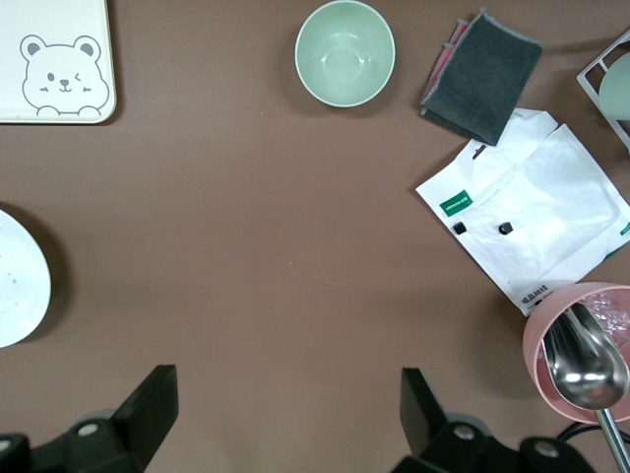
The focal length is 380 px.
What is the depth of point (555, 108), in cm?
51.3
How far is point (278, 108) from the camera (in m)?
0.515
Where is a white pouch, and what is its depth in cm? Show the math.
Position in the image: (528, 202)
Edge pixels: (472, 255), (590, 155)
Span in pixels = √((590 − 472)² + (255 − 155)²) = 155 px
True span ≈ 20.7 cm
Depth = focal length × true span ÷ span in pixels = 380 × 20.7 ÷ 155 = 50.7 cm
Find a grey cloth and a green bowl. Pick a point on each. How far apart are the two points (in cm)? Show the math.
Grey cloth: at (473, 98), depth ≈ 49.4 cm
Green bowl: at (345, 44), depth ≈ 48.6 cm
Offset across the image ≈ 18.1 cm
Depth offset = 49.4 − 48.6 = 0.8 cm
Straight-line distance = √(offset across the image² + depth offset²) = √(18.1² + 0.8²) = 18.1 cm
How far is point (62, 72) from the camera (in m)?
0.503
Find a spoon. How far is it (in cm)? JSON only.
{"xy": [587, 365], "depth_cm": 51.4}
